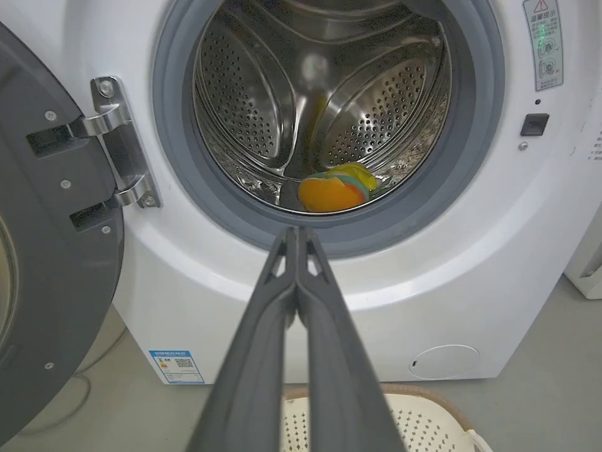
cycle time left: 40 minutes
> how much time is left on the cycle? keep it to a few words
40 minutes
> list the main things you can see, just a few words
washing machine, open door, colorful soft item, basket, gripper, cable
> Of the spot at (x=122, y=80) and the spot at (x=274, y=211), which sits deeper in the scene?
the spot at (x=274, y=211)
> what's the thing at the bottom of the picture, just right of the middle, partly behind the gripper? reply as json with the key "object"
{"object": "white basket with holes"}
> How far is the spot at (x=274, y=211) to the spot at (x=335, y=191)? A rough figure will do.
17 cm
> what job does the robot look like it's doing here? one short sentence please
it seems to be loading or unloading laundry at a washing machine.
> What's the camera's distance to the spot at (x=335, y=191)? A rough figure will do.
58 cm
